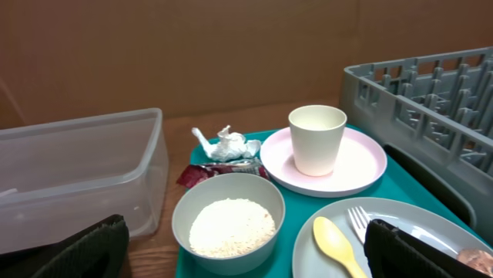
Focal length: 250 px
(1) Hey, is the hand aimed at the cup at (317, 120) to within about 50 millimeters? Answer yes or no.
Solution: No
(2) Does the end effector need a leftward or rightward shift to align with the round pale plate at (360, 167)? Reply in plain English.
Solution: Measured against the claw, the round pale plate at (360, 167) lies right.
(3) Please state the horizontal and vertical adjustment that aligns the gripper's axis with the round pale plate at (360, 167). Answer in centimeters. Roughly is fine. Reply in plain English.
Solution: Aligning the claw with the round pale plate at (360, 167) in the gripper's frame takes 17 centimeters to the right and 13 centimeters down.
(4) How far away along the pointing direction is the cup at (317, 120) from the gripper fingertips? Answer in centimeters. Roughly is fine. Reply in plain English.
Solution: Projected onto the approach axis, the distance from the fingertips to the cup at (317, 120) comes to 27 centimeters.
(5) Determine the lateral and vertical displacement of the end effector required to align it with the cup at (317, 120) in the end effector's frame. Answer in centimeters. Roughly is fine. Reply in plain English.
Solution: The sideways and vertical offset from the gripper's axis to the cup at (317, 120) is 10 centimeters to the right and 6 centimeters down.
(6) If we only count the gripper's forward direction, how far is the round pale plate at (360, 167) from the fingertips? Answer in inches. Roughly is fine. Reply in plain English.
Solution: In the pointing direction, the distance still to close between the jaws and the round pale plate at (360, 167) is 10 inches.
